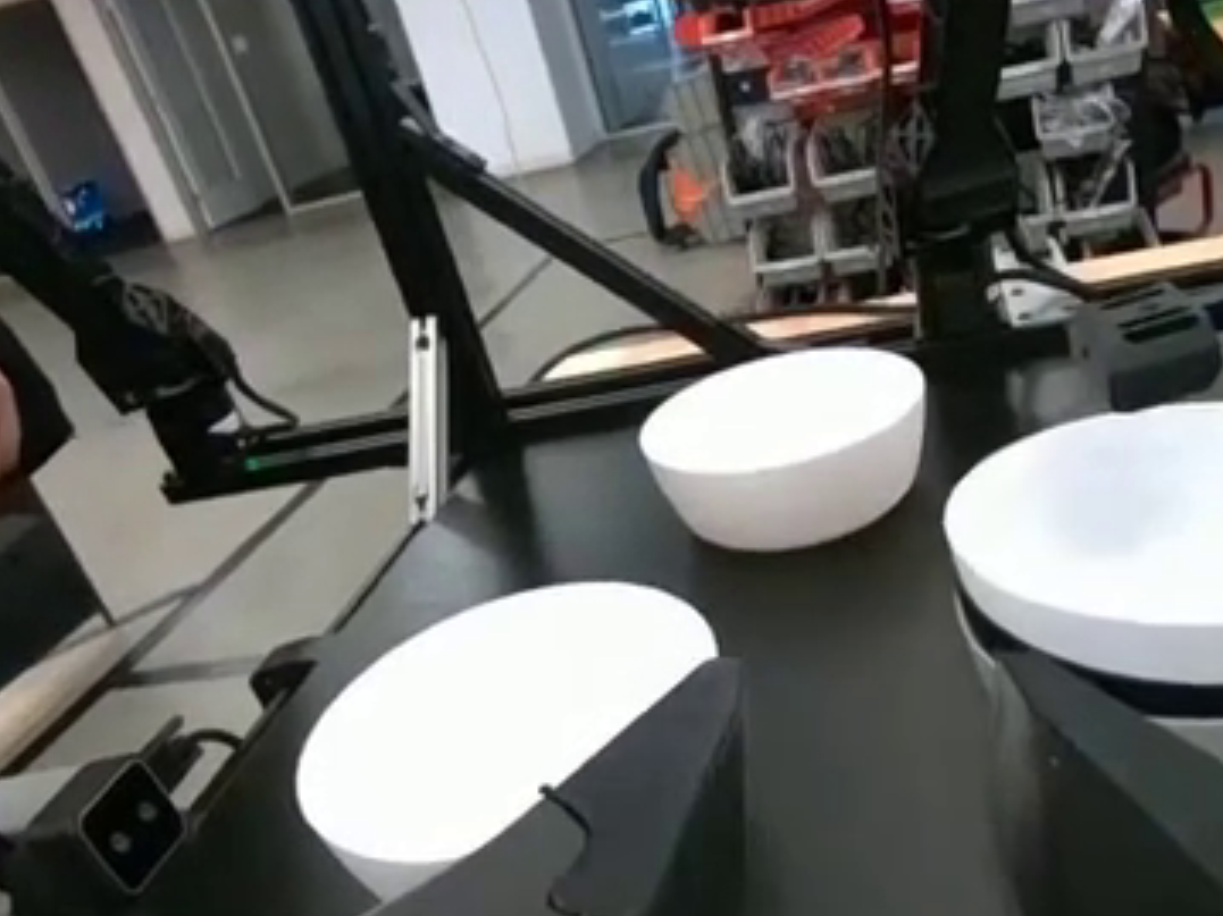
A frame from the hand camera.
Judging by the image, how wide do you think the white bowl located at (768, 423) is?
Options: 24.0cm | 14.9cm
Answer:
14.9cm
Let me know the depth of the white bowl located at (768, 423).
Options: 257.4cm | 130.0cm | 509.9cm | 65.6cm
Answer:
65.6cm
